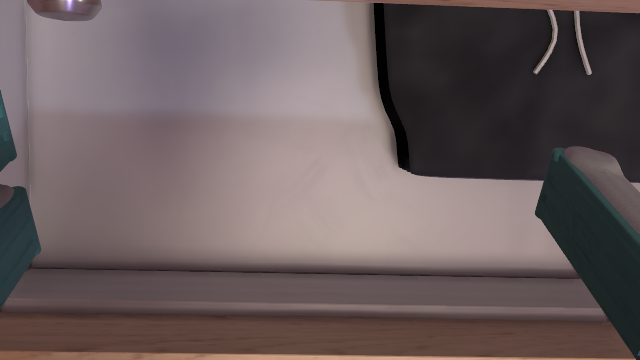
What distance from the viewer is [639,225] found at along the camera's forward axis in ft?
0.34

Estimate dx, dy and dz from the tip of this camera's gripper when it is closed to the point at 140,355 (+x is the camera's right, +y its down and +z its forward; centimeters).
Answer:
(-12.0, 12.5, 27.4)

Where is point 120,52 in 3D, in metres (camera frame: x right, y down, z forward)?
(-0.191, -0.122, 0.550)

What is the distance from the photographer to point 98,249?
56.9 centimetres

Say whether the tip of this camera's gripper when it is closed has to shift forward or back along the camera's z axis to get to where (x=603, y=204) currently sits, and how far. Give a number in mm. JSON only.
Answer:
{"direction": "back", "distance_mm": 21}

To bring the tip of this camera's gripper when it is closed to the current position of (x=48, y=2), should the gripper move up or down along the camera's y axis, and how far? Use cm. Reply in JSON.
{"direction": "up", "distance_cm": 8.3}

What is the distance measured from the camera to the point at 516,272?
1.932 ft

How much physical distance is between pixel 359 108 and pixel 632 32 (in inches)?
9.74

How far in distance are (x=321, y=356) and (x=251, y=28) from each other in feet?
1.03

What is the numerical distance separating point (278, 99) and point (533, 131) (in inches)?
9.34

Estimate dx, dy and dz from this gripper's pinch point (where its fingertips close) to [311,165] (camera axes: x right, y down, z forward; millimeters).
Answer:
(-1, -13, 436)

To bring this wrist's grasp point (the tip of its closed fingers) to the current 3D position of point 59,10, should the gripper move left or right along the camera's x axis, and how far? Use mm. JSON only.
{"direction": "left", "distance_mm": 117}

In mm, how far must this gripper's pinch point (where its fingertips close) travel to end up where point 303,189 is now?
438

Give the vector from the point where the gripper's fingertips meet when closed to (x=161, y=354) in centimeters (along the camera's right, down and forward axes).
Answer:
(-10.5, 12.5, 27.5)

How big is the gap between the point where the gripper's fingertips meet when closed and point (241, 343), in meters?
0.32

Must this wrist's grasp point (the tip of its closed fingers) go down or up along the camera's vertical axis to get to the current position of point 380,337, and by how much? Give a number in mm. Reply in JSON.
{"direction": "down", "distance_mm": 124}

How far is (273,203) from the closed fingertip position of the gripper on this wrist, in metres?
0.44

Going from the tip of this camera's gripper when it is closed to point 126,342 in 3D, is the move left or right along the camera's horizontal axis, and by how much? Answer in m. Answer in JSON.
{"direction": "left", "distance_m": 0.136}

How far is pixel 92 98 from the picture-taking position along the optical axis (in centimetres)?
55.3

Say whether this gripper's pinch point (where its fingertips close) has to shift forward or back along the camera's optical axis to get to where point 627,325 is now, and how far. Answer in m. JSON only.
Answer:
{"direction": "back", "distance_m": 0.030}
